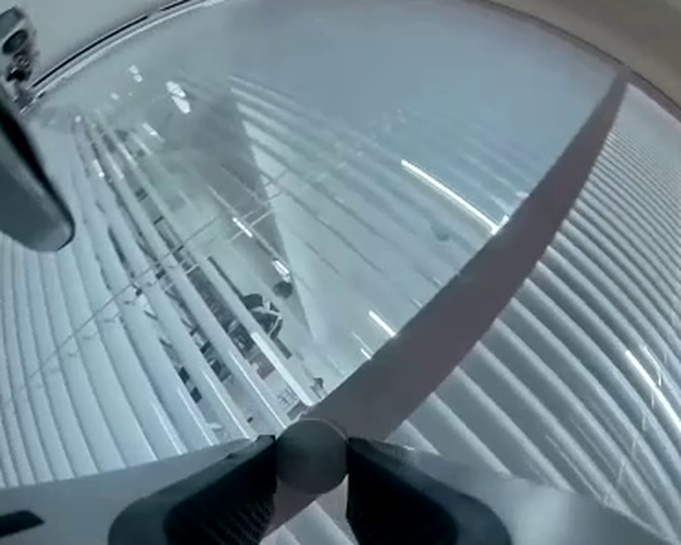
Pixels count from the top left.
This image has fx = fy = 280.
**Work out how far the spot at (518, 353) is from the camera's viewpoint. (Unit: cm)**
14.0 centimetres

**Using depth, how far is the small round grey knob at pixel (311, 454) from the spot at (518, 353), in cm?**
12.3 centimetres

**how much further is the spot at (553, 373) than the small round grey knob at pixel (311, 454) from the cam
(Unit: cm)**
3.1 centimetres

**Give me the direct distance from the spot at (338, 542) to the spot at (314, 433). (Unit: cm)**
5.6 centimetres

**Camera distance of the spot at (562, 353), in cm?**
14.0 centimetres

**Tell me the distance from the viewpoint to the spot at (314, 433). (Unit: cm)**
10.7 centimetres

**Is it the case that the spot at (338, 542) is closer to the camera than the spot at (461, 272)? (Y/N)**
Y

